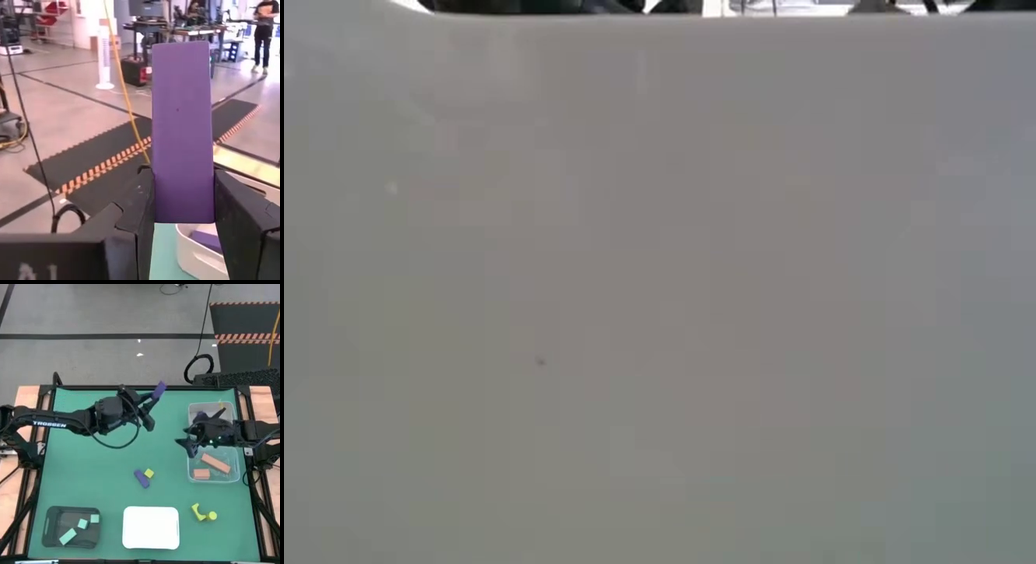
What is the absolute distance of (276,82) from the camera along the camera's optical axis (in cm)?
429.2

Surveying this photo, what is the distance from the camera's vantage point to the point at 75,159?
7.200 ft

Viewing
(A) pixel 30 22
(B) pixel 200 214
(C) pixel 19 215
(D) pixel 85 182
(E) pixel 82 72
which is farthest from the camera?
(A) pixel 30 22

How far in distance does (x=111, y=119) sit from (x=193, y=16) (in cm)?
243.0

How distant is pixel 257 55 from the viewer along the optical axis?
4.583m

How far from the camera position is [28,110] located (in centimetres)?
317.7

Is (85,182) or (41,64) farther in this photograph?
(41,64)

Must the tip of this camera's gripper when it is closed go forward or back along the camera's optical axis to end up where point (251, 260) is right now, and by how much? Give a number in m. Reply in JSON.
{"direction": "back", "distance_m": 0.044}

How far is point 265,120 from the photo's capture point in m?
2.893

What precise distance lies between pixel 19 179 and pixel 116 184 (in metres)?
0.743

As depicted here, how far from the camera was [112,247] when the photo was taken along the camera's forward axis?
0.150 feet

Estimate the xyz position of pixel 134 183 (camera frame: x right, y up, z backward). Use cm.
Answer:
(-0.2, -1.6, -9.3)

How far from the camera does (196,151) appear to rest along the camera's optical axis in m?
0.099

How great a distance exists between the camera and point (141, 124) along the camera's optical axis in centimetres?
287.3

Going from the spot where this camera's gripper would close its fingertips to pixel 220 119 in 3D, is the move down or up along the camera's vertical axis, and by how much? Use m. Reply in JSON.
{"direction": "up", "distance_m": 0.263}

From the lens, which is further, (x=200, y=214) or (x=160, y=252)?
(x=160, y=252)

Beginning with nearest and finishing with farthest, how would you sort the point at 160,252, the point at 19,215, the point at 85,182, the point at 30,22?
the point at 160,252, the point at 19,215, the point at 85,182, the point at 30,22

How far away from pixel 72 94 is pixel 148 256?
3857 mm

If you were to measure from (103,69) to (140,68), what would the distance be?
0.558 metres

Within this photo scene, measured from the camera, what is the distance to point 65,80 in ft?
14.251

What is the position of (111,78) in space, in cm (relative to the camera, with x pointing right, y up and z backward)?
(-46.6, 103.3, -427.2)

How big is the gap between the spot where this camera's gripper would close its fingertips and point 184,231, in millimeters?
321

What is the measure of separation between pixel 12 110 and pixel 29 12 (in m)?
4.110

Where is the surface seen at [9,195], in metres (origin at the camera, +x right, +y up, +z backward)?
(-0.900, -0.387, -1.807)

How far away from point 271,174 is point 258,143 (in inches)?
79.02

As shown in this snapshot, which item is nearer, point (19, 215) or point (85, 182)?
point (19, 215)

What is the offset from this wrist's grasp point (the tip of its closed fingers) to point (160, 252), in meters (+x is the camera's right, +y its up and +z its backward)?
(0.015, -0.163, -0.298)
